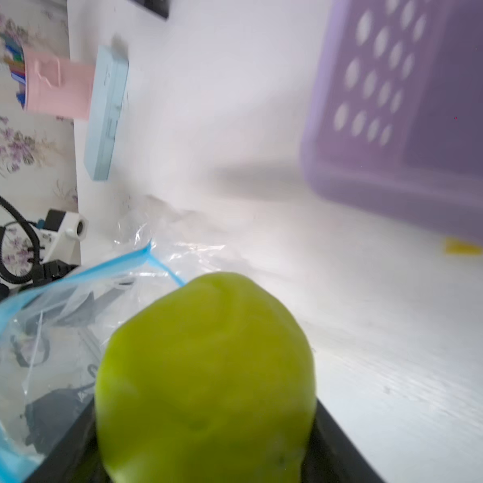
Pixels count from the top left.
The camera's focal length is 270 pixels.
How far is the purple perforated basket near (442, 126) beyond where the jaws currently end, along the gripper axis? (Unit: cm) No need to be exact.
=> 8
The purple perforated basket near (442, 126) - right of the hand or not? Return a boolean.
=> true
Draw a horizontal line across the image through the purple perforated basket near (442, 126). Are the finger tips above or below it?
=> below
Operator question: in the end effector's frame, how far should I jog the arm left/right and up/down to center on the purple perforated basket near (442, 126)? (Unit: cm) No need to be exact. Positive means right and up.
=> (12, 7)
